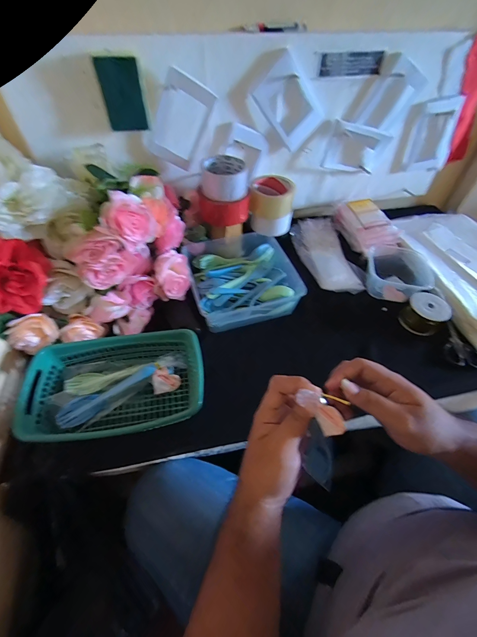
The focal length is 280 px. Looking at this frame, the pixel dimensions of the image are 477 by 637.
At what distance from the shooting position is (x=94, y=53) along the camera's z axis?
43.2 cm

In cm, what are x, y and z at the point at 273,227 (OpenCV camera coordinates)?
(7.8, -20.4, 63.1)

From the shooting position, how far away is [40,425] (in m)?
0.391

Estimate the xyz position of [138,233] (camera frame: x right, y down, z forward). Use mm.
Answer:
(-151, -129, 424)

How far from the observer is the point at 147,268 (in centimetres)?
51.1

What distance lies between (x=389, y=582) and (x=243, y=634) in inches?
5.67

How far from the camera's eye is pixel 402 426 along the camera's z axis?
0.273 meters

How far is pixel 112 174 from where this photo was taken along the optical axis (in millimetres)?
509

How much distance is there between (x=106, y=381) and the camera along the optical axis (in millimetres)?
451

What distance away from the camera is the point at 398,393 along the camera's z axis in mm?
287

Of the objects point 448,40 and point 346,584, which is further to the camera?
point 448,40

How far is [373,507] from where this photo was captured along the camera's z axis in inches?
16.03

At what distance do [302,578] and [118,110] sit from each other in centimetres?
75.2

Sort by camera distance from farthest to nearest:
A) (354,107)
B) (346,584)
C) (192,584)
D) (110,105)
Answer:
(354,107)
(110,105)
(192,584)
(346,584)

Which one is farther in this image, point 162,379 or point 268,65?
point 268,65

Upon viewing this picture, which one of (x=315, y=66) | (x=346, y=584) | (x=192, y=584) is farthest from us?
(x=315, y=66)

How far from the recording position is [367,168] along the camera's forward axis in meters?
0.696

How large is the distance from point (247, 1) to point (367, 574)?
0.889 meters

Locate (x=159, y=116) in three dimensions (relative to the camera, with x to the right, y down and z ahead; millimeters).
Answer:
(-143, -365, 508)

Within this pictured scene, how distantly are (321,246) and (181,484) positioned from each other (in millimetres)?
571

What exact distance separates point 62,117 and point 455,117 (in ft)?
2.711

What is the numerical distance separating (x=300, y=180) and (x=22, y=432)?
0.716 meters
